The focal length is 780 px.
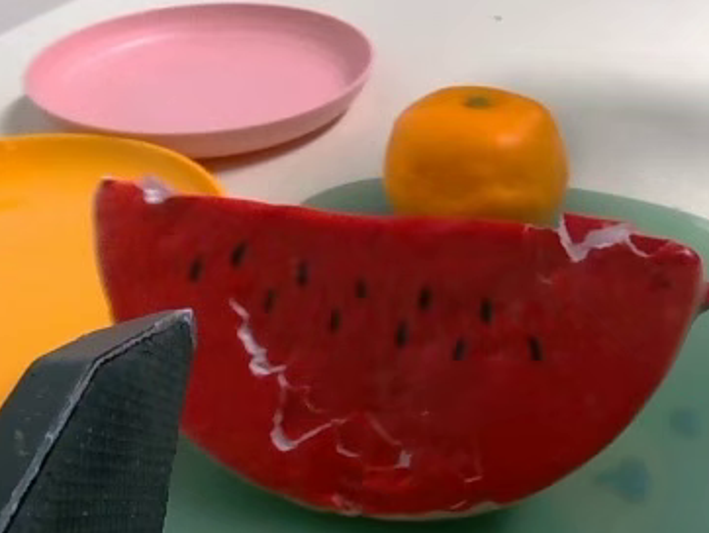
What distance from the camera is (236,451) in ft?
0.69

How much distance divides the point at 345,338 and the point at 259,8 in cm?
39.6

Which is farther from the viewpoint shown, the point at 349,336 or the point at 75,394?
the point at 349,336

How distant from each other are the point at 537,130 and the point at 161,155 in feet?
0.58

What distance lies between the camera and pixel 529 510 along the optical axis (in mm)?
202

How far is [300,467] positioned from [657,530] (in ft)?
0.31

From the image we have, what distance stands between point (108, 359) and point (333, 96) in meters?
0.38

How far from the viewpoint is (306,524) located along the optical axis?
20.5cm

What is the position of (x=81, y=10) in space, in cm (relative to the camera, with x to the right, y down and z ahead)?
(-21.7, -20.4, 62.3)

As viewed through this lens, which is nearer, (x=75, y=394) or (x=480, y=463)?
(x=75, y=394)

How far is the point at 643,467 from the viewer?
211mm

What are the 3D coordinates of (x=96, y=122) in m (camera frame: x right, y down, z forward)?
(-0.141, -0.079, 0.432)

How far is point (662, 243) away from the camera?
0.561 ft

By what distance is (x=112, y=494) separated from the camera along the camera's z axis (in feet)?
0.25

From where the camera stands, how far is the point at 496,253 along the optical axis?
0.19 m

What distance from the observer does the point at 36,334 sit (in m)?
0.29

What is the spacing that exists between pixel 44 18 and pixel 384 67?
0.30m

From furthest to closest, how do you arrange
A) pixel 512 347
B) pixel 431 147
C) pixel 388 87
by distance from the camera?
pixel 388 87
pixel 431 147
pixel 512 347

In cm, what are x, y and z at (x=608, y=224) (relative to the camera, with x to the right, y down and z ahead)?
(5.9, -1.0, 17.7)

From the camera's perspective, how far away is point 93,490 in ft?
0.24

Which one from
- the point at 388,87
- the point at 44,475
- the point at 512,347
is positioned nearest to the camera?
the point at 44,475

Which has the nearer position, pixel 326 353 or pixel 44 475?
pixel 44 475

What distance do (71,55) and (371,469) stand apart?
399 millimetres
